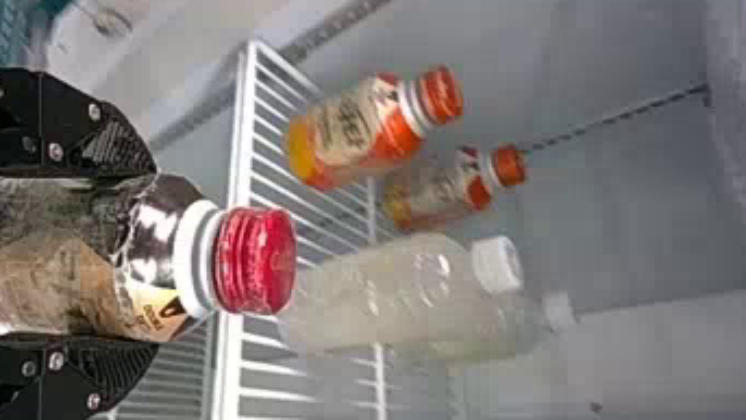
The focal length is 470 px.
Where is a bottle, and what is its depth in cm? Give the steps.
Pixel: (116, 260)
Endpoints: (116, 183), (116, 336)
Size in the image = 336 - 183 = 153 px
Physical size: about 5.3 cm
Depth = focal length * physical size / size in the image = 470 * 5.3 / 153 = 16.3 cm
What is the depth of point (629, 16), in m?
0.37
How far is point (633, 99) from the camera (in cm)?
45.7
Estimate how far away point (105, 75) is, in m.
0.44
